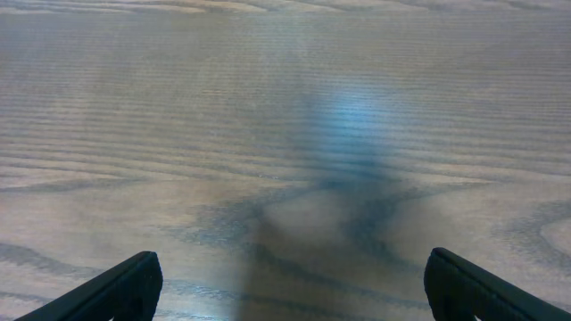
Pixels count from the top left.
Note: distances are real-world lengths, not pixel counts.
Measured point to point, pixel (x=473, y=287) and pixel (x=149, y=45) are thirty centimetres apart.
Of pixel (x=393, y=283) and pixel (x=58, y=304), the camera is closer to pixel (x=58, y=304).
Between pixel (x=393, y=283) and pixel (x=507, y=250), the distance is eight centimetres.
From the camera's viewpoint, the farther of pixel (x=473, y=287) and pixel (x=550, y=117) is pixel (x=550, y=117).
